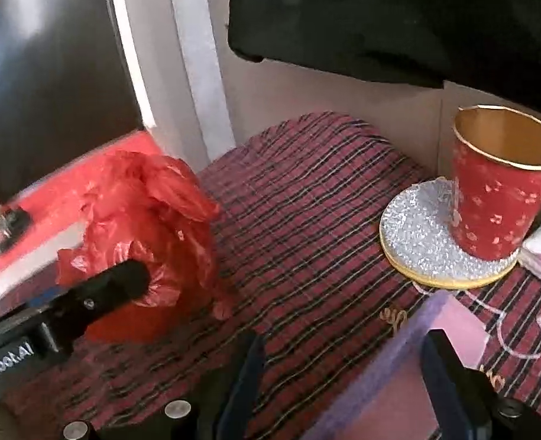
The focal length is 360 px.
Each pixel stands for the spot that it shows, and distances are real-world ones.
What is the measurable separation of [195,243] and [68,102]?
2000mm

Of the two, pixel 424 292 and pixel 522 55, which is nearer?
pixel 522 55

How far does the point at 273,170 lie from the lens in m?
0.345

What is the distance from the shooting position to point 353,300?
0.221 meters

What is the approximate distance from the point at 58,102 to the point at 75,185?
488 mm

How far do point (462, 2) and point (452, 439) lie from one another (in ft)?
0.823

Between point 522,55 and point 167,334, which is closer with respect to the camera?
point 522,55

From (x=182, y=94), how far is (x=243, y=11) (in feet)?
1.007

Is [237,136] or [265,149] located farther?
[237,136]

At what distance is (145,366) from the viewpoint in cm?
21.3

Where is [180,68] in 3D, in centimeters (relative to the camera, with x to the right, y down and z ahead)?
(-17.7, -27.9, 62.2)

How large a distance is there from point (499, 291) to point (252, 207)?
20.9 cm

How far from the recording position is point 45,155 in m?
1.766

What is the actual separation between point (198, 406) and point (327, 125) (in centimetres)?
32.7

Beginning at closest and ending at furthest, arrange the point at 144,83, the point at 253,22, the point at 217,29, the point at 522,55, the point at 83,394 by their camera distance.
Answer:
the point at 522,55, the point at 83,394, the point at 253,22, the point at 217,29, the point at 144,83

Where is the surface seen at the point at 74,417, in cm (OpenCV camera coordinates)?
(-13.7, 12.3, 19.0)

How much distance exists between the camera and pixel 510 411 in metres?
0.060

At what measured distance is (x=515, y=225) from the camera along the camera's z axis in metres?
0.174

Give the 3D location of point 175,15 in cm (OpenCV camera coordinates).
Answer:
(-18.5, -36.4, 56.4)

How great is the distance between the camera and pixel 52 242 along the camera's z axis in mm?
1359

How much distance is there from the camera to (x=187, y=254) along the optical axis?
18.7 cm

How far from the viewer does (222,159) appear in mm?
391

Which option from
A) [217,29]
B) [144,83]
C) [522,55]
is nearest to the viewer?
[522,55]
